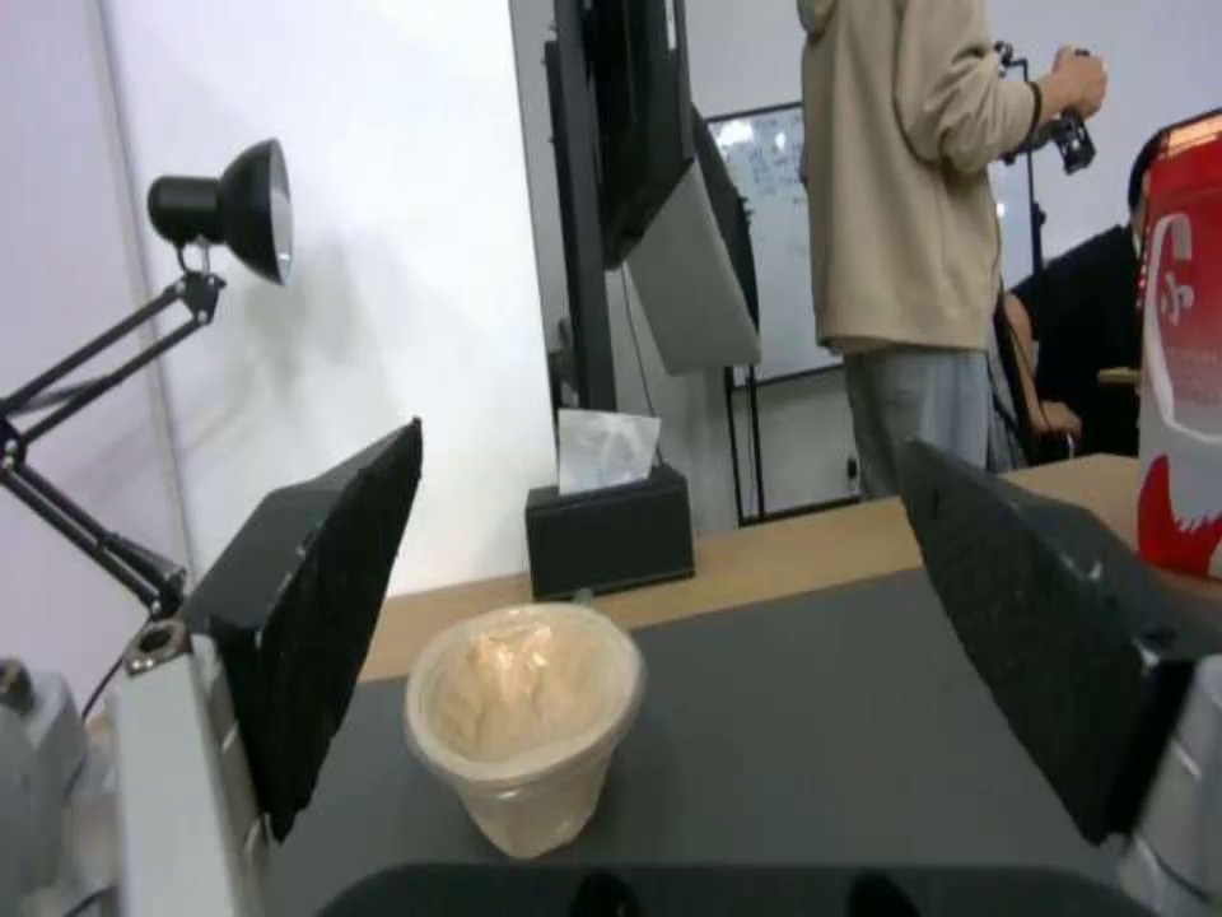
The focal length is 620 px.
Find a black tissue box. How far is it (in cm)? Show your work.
Location: (612, 539)
Opposite edges: (529, 547), (690, 518)
Span in the image = √((690 − 529)² + (547 − 518)²) = 164 px
True span ≈ 19.6 cm
Distance = focal length × true span / span in the image = 620 × 19.6 / 164 = 74.1 cm
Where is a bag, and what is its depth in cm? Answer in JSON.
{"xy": [1181, 301], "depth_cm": 48.8}
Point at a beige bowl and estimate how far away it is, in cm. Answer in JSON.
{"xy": [523, 696], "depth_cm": 47.5}
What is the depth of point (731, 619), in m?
0.633
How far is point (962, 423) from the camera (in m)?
1.263
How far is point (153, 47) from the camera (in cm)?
82.1
